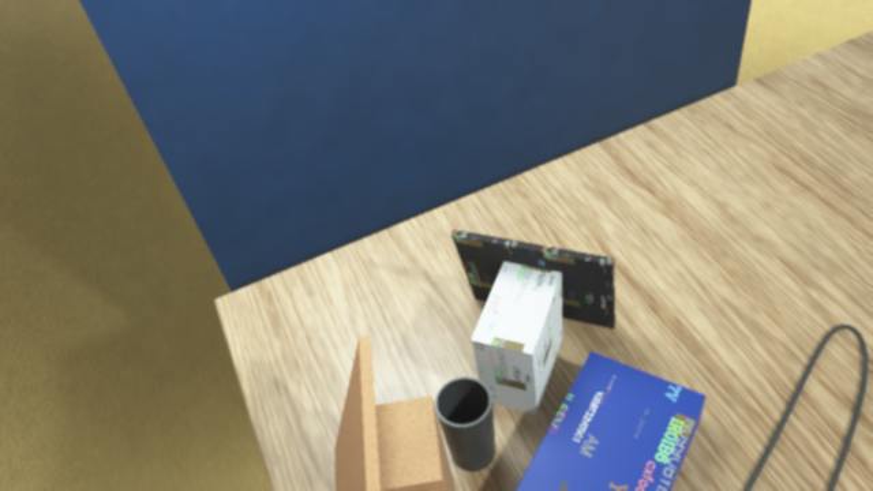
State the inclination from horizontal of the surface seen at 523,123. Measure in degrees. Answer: 90°
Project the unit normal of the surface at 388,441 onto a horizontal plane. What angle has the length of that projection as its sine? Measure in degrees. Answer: 0°
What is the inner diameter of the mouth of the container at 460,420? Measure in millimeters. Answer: 43 mm
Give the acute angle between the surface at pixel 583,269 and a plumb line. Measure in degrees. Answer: 13°
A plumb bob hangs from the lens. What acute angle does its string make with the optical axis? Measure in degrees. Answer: 44°
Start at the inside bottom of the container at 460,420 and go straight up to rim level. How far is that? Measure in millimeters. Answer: 78 mm
